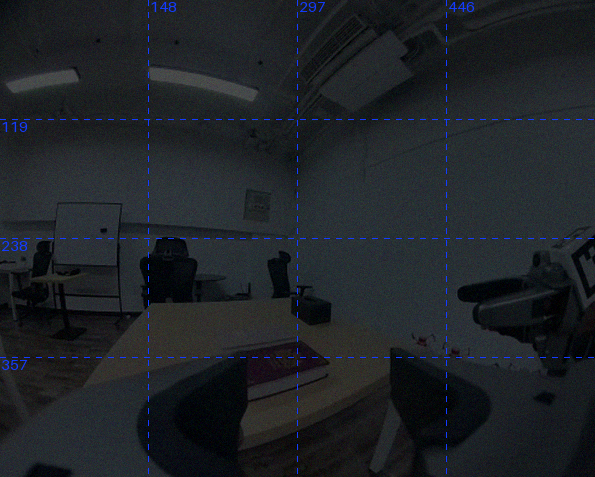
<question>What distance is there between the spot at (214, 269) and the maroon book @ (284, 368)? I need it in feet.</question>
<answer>9.8</answer>
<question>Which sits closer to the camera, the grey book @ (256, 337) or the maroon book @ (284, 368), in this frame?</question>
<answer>maroon book</answer>
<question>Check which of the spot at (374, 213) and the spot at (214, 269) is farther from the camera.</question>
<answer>spot at (214, 269)</answer>
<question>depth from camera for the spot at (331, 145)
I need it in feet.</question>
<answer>8.7</answer>
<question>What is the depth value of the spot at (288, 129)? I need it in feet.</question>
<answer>9.1</answer>
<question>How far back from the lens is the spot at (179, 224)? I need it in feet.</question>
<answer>8.9</answer>
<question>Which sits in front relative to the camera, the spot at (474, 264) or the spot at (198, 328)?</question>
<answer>spot at (198, 328)</answer>
